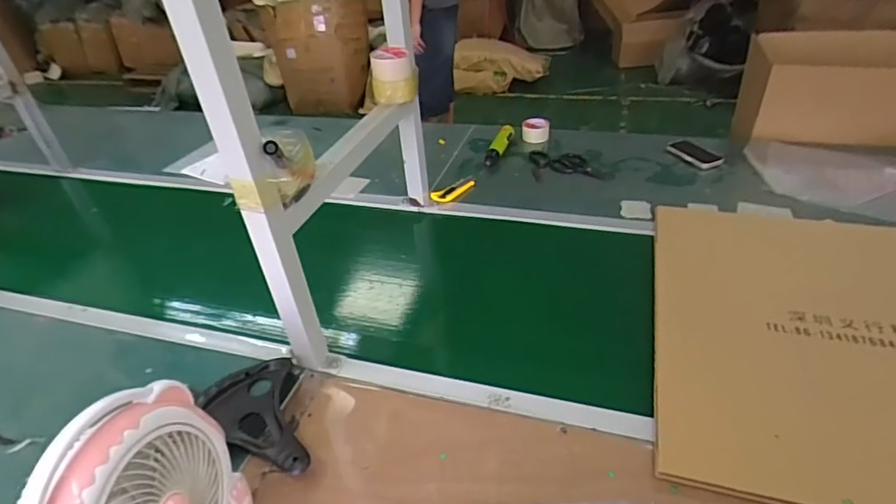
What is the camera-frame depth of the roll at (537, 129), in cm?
150.7
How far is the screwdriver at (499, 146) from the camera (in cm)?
147.3
